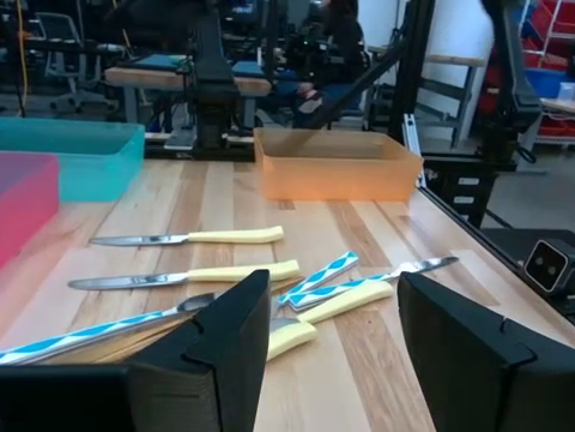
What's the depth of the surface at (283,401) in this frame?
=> about 25.8 centimetres
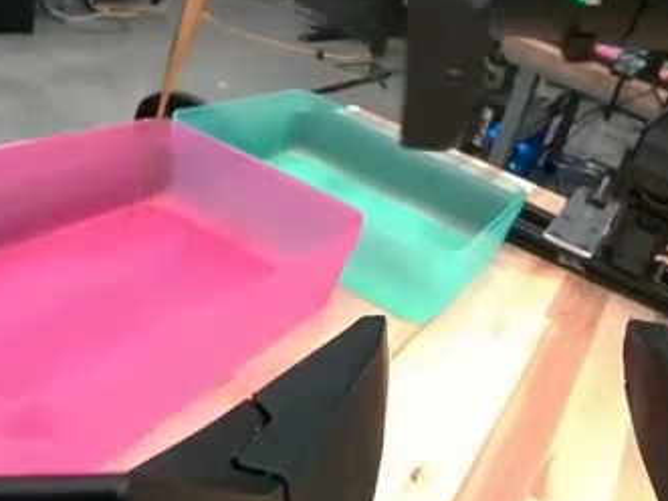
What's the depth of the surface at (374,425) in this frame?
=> about 9.3 centimetres
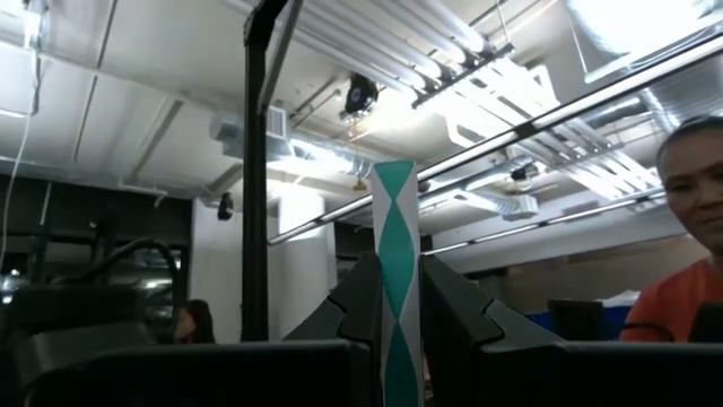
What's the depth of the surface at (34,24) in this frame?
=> about 214.2 centimetres
